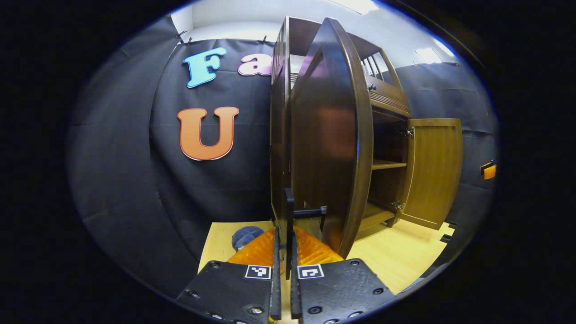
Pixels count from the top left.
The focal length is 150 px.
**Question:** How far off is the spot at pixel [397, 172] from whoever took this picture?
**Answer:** 51.2 centimeters

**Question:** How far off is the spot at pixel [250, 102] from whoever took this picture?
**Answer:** 66.9 centimeters

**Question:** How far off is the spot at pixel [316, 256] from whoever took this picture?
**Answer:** 7.8 centimeters

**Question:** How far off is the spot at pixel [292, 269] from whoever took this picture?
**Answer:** 6.4 centimeters

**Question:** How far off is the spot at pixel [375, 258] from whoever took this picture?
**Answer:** 32.5 centimeters

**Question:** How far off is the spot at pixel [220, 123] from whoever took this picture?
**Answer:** 61.8 centimeters

